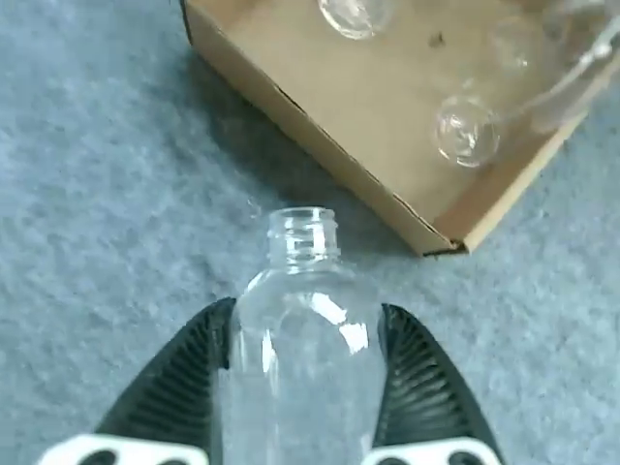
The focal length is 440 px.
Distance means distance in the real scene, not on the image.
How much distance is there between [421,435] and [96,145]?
6.93 inches

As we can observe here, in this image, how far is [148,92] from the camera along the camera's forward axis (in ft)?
0.646

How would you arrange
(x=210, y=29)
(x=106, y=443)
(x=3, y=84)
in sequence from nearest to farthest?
1. (x=106, y=443)
2. (x=210, y=29)
3. (x=3, y=84)

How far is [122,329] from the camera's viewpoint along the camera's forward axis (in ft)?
0.593

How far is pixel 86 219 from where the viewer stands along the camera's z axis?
0.185 m

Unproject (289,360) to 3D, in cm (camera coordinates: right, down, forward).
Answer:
(-0.9, 3.5, 12.1)

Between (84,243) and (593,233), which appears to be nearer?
(84,243)

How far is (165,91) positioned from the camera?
0.198 metres

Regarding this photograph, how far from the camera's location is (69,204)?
0.185 m

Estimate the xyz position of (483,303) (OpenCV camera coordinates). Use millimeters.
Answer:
(77, 34, 208)

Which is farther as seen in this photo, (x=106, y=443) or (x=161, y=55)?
(x=161, y=55)

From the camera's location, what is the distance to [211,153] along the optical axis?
7.77 inches

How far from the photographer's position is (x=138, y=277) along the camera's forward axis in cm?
18.5

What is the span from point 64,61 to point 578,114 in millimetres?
223

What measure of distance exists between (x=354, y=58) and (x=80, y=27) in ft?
0.412

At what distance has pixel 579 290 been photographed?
217 millimetres

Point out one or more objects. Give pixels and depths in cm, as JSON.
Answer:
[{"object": "box floor", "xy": [383, 98], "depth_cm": 21.4}]

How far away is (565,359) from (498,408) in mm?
42
